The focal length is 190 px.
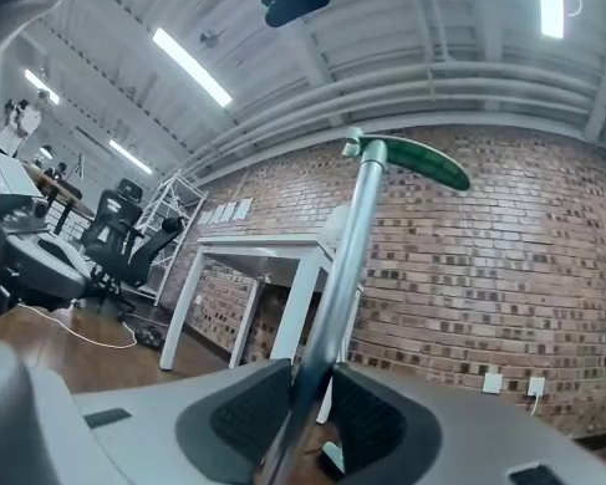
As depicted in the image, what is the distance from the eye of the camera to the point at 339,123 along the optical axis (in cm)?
196.7

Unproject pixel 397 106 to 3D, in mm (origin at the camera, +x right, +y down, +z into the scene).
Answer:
(934, -1435, 1603)

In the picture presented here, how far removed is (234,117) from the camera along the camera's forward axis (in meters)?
2.57

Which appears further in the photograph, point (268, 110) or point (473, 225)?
point (268, 110)

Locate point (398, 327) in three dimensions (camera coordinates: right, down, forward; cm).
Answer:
(49.3, 43.1, 82.3)

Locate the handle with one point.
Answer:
[417,163]

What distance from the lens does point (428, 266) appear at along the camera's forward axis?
34.73 inches

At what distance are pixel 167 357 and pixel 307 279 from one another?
1.02m

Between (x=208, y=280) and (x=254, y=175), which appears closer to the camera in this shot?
(x=208, y=280)

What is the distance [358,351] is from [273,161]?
2.27 m

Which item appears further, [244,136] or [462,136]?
[244,136]

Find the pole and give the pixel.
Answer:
[349,246]

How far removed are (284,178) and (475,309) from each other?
194.9 centimetres

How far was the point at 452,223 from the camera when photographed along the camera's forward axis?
90.7 cm

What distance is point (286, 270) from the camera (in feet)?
2.64

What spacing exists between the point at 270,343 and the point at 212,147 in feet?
9.97

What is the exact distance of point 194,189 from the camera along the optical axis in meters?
2.72

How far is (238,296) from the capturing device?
1.52 metres

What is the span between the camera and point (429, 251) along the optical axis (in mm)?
914
